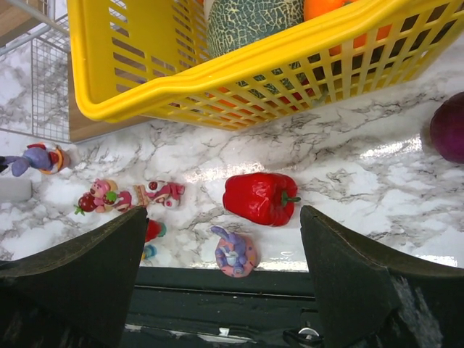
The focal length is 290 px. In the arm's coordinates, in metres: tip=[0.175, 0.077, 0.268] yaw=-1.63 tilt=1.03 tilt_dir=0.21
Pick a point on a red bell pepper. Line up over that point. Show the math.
Red bell pepper: pixel (263, 199)
Where the gripper would land: (308, 207)
Gap right in the picture ≈ -0.040 m
Gap up in the picture ≈ 0.012 m
Picture right, in the arm's axes = (cos(yaw), sin(yaw)) = (cos(-1.63), sin(-1.63)) = (-0.059, -0.998)
Picture up, in the arm's axes = (-sin(yaw), cos(yaw)) = (0.998, -0.059)
Move = gap right × picture right + gap up × picture up = -0.040 × (-0.059, -0.998) + 0.012 × (0.998, -0.059) = (0.014, 0.039) m
Target = tip + move = (0.175, 0.077) + (0.014, 0.039) = (0.189, 0.116) m
Distance to move = √(0.014² + 0.039²) = 0.041 m
Lined up already (within 0.02 m)? 0.041 ≥ 0.02, so no
